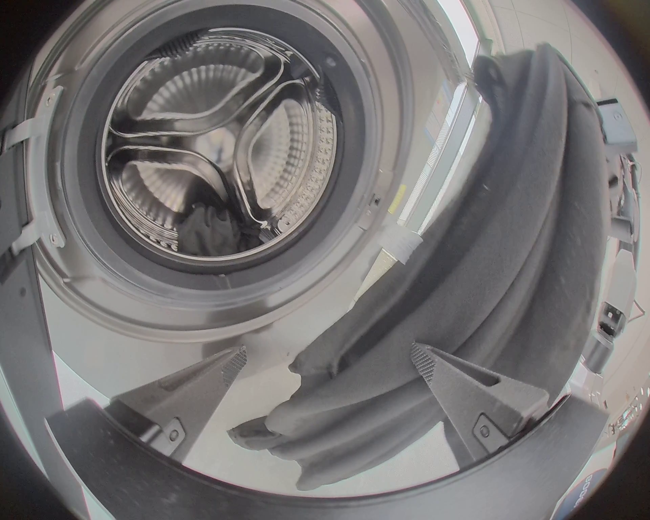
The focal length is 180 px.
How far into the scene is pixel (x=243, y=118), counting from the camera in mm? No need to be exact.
292
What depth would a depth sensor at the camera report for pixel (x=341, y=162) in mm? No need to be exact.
233
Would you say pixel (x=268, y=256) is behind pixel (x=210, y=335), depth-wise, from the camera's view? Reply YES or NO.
YES
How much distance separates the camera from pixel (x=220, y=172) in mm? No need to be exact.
336
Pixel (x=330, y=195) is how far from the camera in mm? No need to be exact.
261
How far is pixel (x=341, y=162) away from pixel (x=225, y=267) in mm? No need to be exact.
232
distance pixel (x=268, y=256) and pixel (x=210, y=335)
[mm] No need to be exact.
150
